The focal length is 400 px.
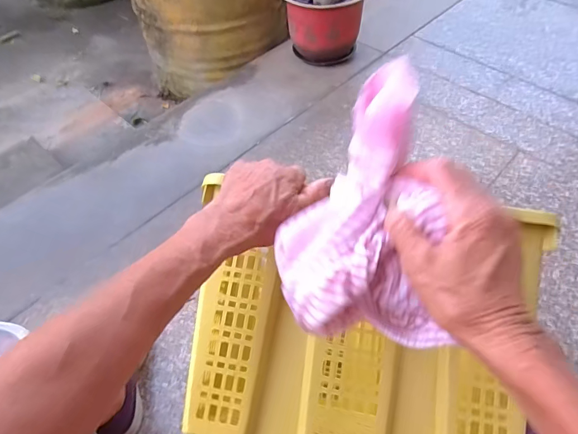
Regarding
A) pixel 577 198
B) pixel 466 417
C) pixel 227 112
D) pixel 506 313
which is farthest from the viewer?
pixel 227 112

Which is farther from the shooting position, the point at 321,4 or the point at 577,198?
the point at 321,4

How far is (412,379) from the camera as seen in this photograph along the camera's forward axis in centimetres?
36.6

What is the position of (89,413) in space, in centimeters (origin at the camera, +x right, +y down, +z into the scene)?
(-11.4, 11.2, 22.6)

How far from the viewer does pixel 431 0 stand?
1.730 metres

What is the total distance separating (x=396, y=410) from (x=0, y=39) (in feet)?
7.709

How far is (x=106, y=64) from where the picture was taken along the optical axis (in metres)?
1.735

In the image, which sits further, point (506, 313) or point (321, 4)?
point (321, 4)

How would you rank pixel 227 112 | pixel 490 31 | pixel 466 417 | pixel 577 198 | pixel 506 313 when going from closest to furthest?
pixel 506 313 → pixel 466 417 → pixel 577 198 → pixel 227 112 → pixel 490 31

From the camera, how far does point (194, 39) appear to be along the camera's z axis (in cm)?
137.4

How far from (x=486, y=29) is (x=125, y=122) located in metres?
1.430

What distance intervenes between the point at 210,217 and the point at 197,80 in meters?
1.274

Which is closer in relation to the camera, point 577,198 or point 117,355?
point 117,355

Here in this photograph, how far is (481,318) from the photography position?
236mm

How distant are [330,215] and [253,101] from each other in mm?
1049

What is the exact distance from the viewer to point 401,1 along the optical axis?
1747 millimetres

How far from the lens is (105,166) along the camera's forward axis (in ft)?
3.701

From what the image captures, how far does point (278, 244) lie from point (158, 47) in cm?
140.6

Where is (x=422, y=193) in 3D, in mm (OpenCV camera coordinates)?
(90, -16, 273)

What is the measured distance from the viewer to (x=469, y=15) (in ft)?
5.403

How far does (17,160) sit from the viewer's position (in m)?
1.254

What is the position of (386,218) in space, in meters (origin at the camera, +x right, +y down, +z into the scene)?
(0.069, 0.001, 0.283)

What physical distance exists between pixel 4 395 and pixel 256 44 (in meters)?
1.459
